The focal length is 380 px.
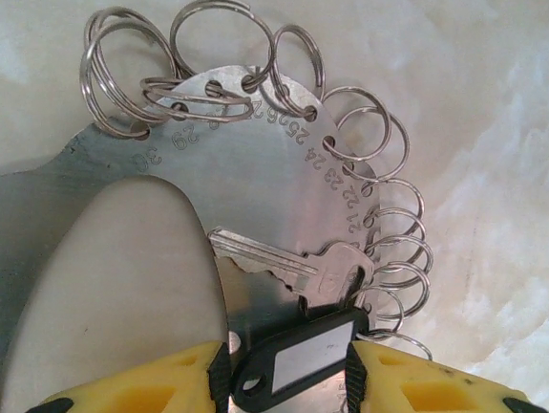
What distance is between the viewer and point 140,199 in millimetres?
90

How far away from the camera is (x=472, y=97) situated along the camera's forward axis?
0.137 m

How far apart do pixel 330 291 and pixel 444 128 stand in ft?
0.232

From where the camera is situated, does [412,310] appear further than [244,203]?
Yes

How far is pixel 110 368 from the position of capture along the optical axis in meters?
0.091

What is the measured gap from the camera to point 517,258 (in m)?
0.162

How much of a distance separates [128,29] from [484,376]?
0.189 metres

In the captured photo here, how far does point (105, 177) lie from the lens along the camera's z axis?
8.6 cm

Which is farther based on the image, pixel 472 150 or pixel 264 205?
pixel 472 150

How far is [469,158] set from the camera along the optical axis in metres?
0.140

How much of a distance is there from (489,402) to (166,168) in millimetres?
81

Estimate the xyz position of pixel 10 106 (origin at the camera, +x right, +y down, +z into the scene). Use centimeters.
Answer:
(-5.3, -2.0, 7.7)

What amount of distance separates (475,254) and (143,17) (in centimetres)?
14.1

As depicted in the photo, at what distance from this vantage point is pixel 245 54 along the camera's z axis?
97 millimetres

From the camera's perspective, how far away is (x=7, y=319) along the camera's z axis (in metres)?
0.080

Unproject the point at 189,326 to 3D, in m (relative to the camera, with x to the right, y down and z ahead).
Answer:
(-0.022, 0.032, 0.099)

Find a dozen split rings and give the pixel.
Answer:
(199, 97)

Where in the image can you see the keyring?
[340, 144]
